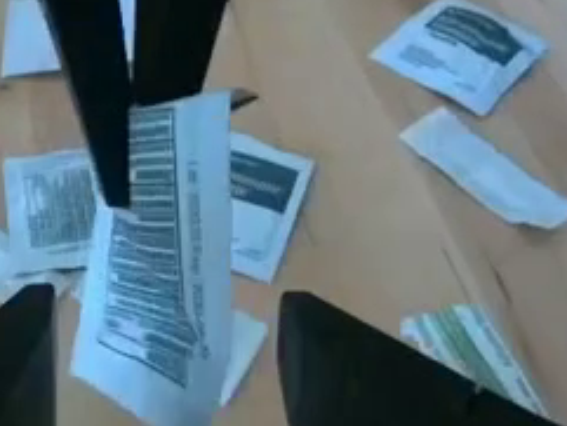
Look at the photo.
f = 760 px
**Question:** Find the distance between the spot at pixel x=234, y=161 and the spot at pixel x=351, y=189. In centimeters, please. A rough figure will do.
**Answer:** 4

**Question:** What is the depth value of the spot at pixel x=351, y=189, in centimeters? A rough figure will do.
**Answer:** 28

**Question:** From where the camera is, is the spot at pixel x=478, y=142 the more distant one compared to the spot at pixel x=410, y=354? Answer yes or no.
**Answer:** yes

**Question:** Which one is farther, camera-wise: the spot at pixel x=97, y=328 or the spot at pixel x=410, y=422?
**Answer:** spot at pixel x=97, y=328

